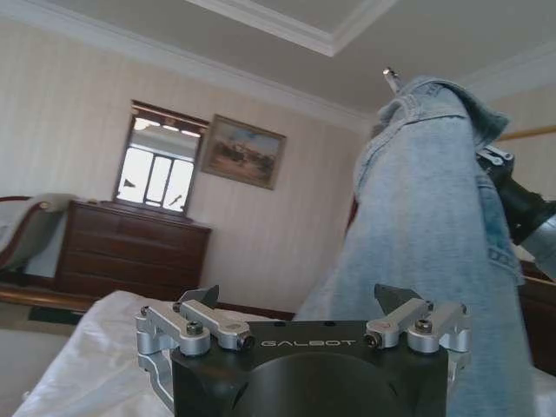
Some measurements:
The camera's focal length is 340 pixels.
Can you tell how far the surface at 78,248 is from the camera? 2.75 meters
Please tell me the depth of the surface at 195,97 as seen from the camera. 3.34 meters
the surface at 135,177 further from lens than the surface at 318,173 No
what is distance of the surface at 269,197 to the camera 3.62 meters
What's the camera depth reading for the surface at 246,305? 3.57 meters
